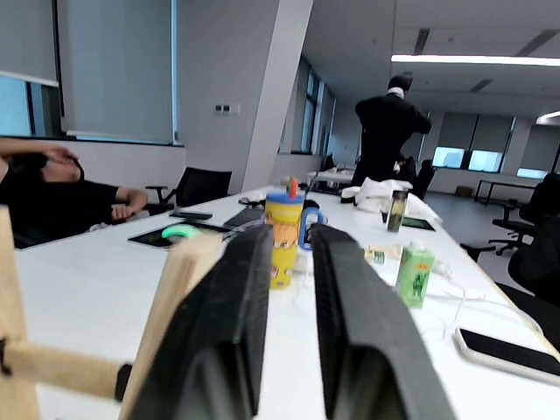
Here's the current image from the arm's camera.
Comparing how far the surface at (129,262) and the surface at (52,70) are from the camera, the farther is the surface at (52,70).
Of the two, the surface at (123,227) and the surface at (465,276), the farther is the surface at (123,227).
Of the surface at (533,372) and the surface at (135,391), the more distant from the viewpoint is the surface at (533,372).
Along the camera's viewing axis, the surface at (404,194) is 1078 mm out.
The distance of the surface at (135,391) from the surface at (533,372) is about 541 mm.
